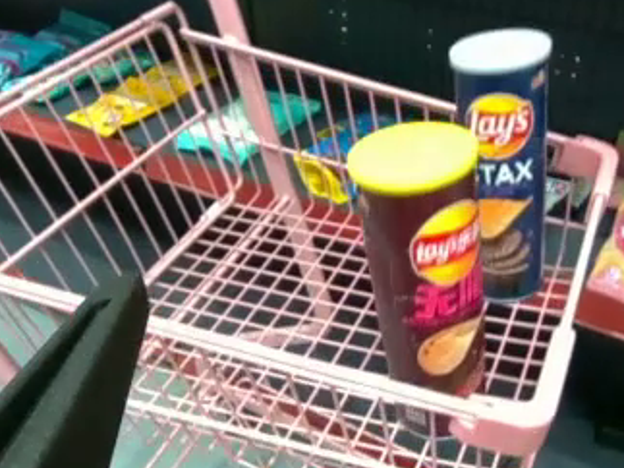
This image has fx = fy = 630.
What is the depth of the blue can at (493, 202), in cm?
48.8
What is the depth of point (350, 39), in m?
0.972
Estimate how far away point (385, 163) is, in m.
0.327
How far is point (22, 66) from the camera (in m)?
1.150
